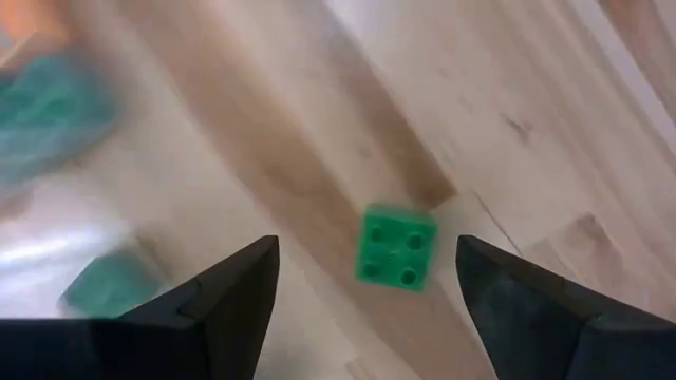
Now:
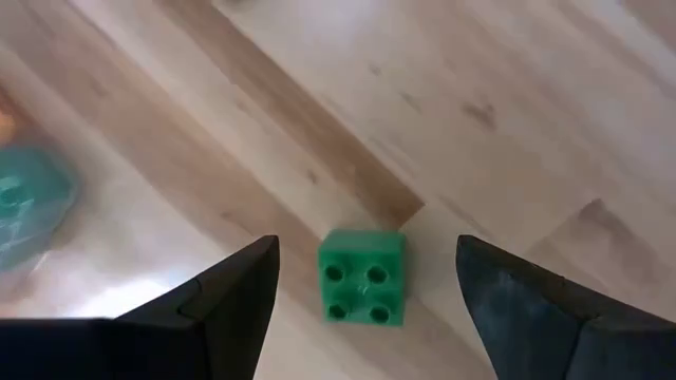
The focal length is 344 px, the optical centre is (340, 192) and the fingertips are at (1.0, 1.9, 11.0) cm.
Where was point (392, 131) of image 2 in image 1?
[444, 127]
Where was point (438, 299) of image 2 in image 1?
[448, 280]
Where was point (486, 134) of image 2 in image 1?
[519, 146]
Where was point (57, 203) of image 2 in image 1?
[96, 126]
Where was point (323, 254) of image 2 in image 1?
[370, 218]
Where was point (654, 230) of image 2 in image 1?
[626, 246]
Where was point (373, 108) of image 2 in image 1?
[433, 104]
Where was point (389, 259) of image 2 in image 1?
[427, 230]
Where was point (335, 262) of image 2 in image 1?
[381, 225]
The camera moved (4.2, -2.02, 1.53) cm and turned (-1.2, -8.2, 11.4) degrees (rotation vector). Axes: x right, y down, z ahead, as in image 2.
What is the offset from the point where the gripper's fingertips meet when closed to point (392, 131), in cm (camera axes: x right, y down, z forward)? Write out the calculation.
Match in image 1: (444, 127)
Lens distortion: small
Corrected for the turn = (444, 127) rotated by (1.2, 8.2, -11.4) degrees = (484, 90)
Parallax in x = 484 − 392 = 92 px
Pixels from centre = 484 − 340 = 144 px
Depth = (focal length × move right − pixels from centre × move ahead) / parallax = (344 × 4.2 − 144 × 1.53) / 92 = (1444.8 − 220.32) / 92 = 1224.48 / 92 = 13.3 cm
Right of the camera = (x − centre x) × depth / focal length = (392 − 340) × 13.3 / 344 = 2.0 cm
Down from the camera = (y − centre y) × depth / focal length = (131 − 192) × 13.3 / 344 = -2.4 cm
From the fingertips = (right, down, depth) − fingertips = (2.0, -2.4, 13.3) − (1.0, 1.9, 11.0) = (1.0, -4.3, 2.3) cm
Would the fingertips close on that exact spot? no
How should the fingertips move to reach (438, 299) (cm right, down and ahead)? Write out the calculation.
Match in image 1: (448, 280)
Lens distortion: small
Corrected for the turn = (448, 280) rotated by (1.2, 8.2, -11.4) degrees = (520, 248)
Parallax in x = 520 − 438 = 82 px
Pixels from centre = 520 − 340 = 180 px
Depth = (focal length × move right − pixels from centre × move ahead) / parallax = (344 × 4.2 − 180 × 1.53) / 82 = (1444.8 − 275.4) / 82 = 1169.4 / 82 = 14.3 cm
Right of the camera = (x − centre x) × depth / focal length = (438 − 340) × 14.3 / 344 = 4.1 cm
Down from the camera = (y − centre y) × depth / focal length = (299 − 192) × 14.3 / 344 = 4.4 cm
From the fingertips = (right, down, depth) − fingertips = (4.1, 4.4, 14.3) − (1.0, 1.9, 11.0) = (3.1, 2.5, 3.3) cm
Would the fingertips close on that exact spot? no
